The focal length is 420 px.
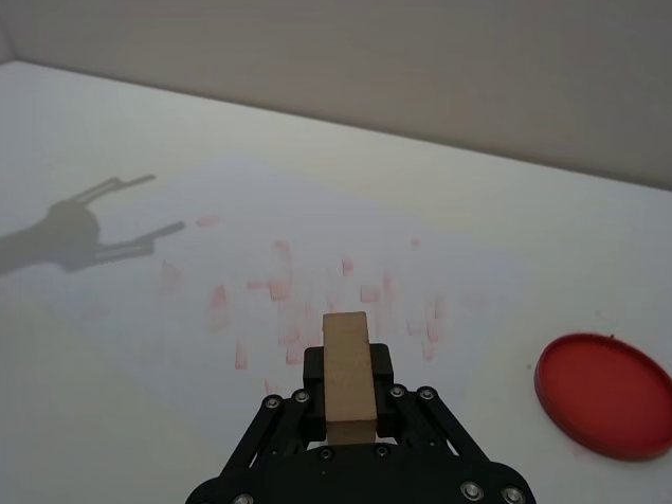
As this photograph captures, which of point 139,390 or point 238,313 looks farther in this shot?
point 238,313

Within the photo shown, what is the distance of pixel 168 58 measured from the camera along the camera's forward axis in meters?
0.505

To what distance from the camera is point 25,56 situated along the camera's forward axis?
0.620 m

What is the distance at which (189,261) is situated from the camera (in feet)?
1.028

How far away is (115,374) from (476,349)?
21.8cm

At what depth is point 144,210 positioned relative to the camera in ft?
1.167

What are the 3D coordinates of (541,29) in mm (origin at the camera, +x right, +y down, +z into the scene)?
(158, -172, 318)

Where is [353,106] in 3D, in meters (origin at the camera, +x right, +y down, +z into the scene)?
(0.019, -0.152, 0.433)

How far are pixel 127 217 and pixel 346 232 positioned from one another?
0.187 metres

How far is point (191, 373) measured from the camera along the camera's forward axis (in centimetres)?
25.0

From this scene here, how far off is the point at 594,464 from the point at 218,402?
19.6 centimetres

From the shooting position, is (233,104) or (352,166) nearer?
(352,166)

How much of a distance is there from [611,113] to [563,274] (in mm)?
149

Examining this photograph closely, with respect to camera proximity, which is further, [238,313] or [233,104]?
[233,104]

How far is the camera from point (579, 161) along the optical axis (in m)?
0.360

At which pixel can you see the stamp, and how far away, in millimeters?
[347, 376], 147 millimeters

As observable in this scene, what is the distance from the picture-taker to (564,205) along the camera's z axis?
32.7 centimetres

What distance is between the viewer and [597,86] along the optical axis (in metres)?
0.322
